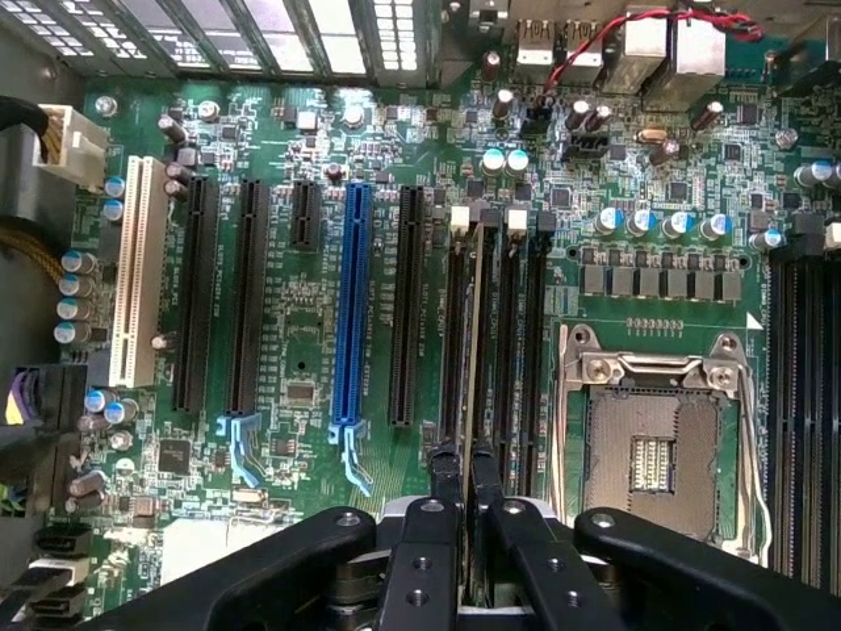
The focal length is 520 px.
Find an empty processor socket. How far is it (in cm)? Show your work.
Pixel: (651, 448)
Edge pixels: (586, 460), (712, 465)
Size in pixels = √((712 − 586)² + (465 − 460)²) = 126 px
Physical size ≈ 4.7 cm
Depth = focal length × physical size ÷ size in pixels = 520 × 4.7 ÷ 126 = 19.4 cm
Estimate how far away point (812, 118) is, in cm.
20.1
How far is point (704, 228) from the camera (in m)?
0.195
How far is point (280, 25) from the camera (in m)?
0.171
